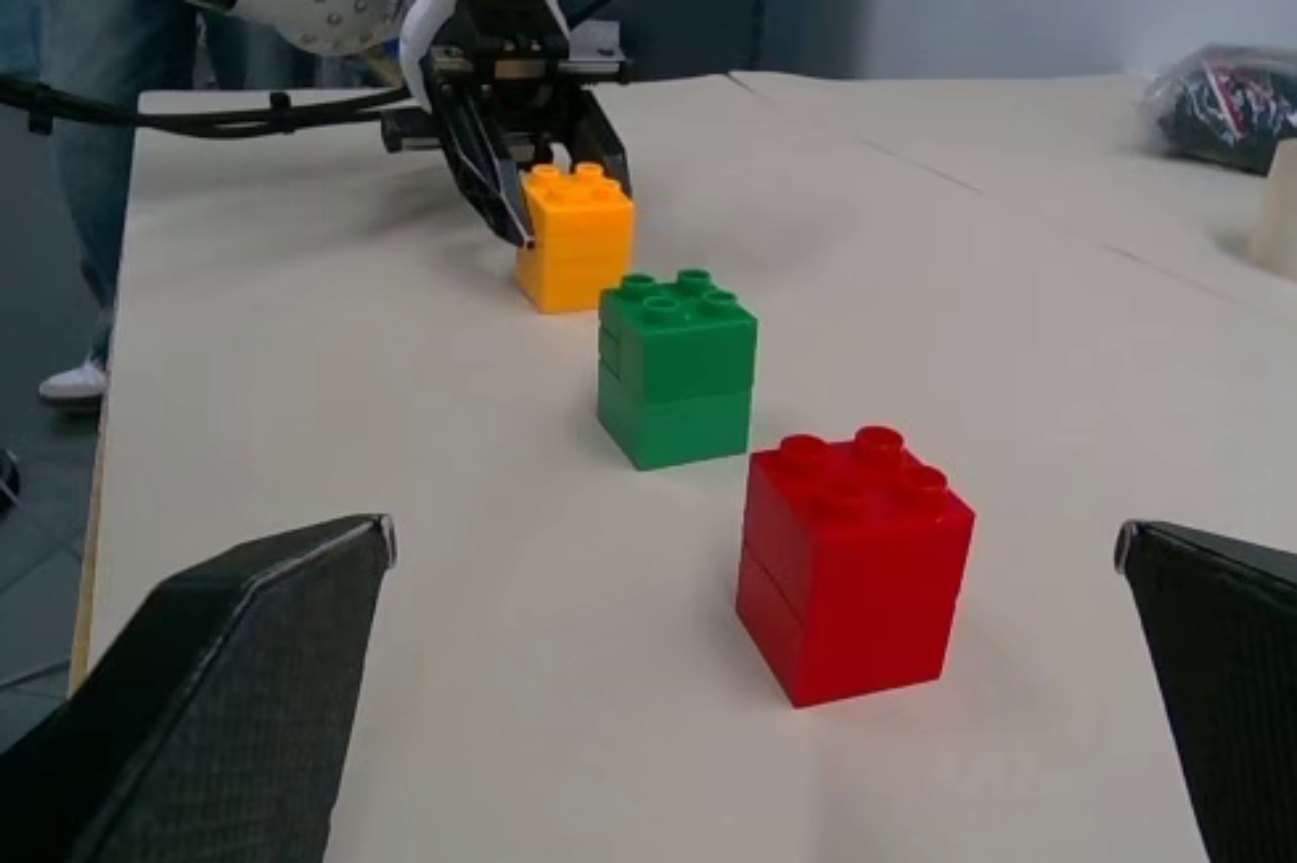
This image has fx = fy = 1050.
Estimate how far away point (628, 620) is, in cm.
20.9
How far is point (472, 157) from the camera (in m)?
0.36
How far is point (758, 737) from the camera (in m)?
0.18
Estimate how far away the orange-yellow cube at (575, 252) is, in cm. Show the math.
Real size ≈ 4.7 cm
Opposite edges: (575, 170), (575, 311)
Apparent size = 311 − 170 = 141 px
Depth = focal length × real size / apparent size = 1050 × 4.7 / 141 = 35.0 cm
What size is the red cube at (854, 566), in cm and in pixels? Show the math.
Real size ≈ 5.0 cm
Opposite edges: (842, 696), (867, 430)
Apparent size = √((867 − 842)² + (696 − 430)²) = 267 px
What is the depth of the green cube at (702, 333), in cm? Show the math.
Real size ≈ 3.9 cm
Opposite edges: (603, 343), (756, 329)
Apparent size = √((756 − 603)² + (343 − 329)²) = 154 px
Depth = focal length × real size / apparent size = 1050 × 3.9 / 154 = 26.6 cm
